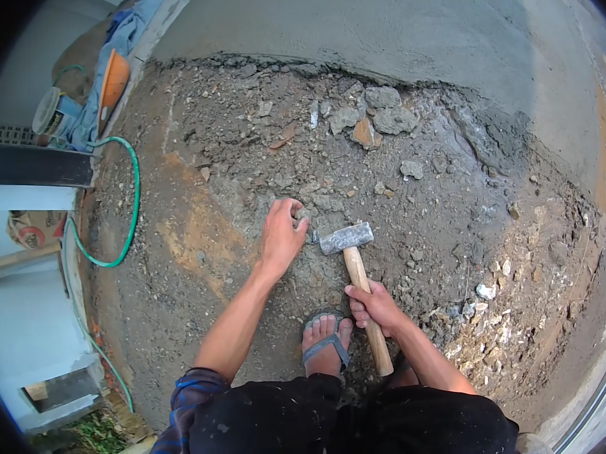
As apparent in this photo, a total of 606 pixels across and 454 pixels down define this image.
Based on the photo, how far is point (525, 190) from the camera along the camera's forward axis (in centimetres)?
34.4

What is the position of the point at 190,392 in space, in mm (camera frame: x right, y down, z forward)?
(-150, 211, 217)

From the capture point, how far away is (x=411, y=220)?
432 mm

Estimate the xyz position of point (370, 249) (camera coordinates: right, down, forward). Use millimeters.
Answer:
(138, 45, 463)

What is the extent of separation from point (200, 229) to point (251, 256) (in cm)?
17.5

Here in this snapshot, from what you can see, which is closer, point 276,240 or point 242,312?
point 242,312

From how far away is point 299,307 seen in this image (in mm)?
499

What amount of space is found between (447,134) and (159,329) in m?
1.048

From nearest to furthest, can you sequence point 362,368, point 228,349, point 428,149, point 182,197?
point 228,349 → point 428,149 → point 362,368 → point 182,197

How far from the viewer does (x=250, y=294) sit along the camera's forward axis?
13.88 inches

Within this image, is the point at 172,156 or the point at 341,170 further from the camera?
the point at 172,156

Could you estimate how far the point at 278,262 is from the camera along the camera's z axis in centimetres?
38.5

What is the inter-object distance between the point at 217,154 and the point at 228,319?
1.380ft

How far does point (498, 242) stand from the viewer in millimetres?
381

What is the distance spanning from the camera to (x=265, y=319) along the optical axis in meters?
0.537

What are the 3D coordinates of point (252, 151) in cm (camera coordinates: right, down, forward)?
(-12.5, -18.5, 54.2)

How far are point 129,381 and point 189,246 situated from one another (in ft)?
3.664

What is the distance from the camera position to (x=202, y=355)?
0.989ft

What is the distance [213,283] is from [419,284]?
1.667ft

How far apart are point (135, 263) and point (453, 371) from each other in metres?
0.964

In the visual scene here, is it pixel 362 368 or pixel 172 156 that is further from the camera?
pixel 172 156

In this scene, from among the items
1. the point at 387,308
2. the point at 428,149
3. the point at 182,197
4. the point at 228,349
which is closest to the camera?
the point at 228,349

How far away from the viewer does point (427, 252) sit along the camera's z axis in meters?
0.424
